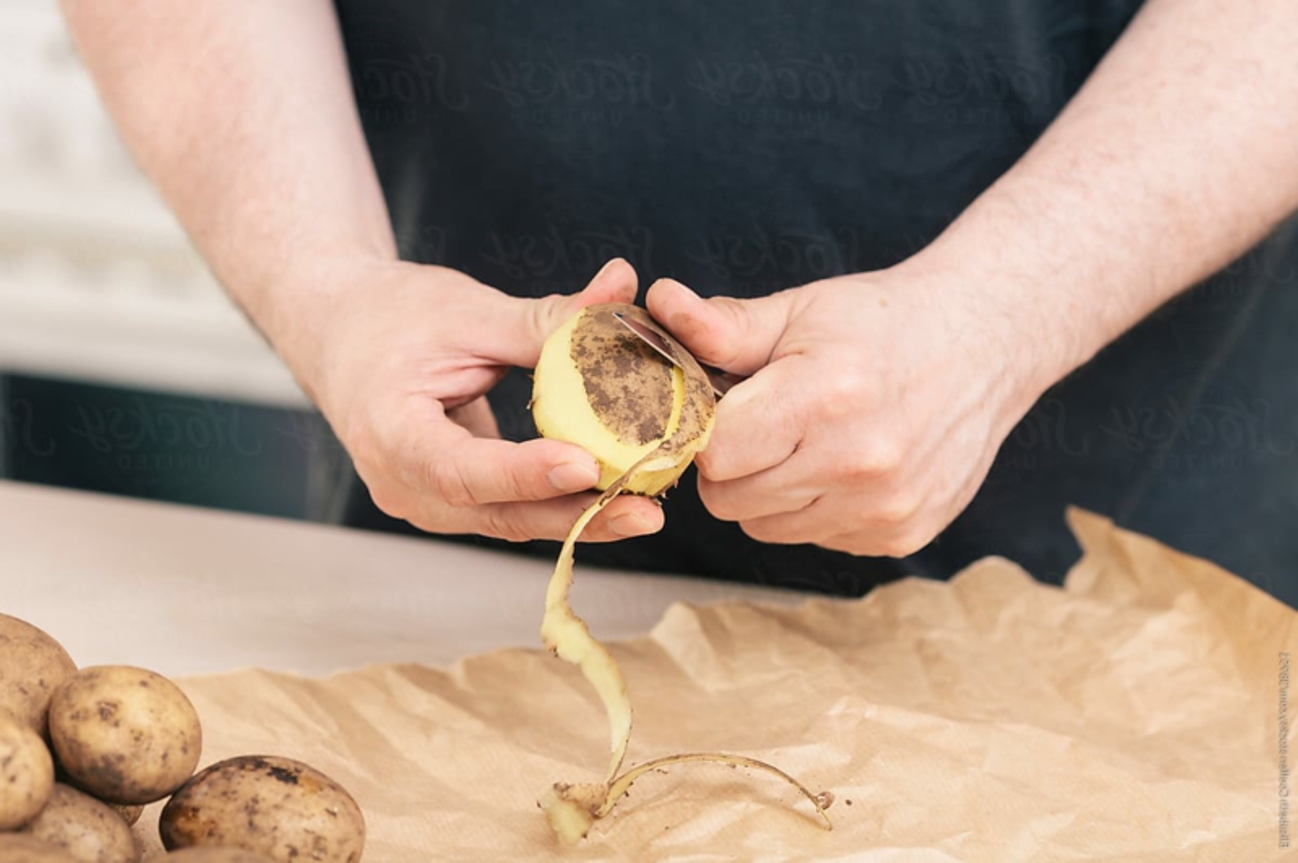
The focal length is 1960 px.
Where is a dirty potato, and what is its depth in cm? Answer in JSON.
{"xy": [124, 734], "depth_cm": 67.6}
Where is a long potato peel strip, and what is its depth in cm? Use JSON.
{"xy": [614, 696], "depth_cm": 76.4}
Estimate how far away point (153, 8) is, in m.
1.02
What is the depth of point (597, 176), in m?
1.07
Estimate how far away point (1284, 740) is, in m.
0.88
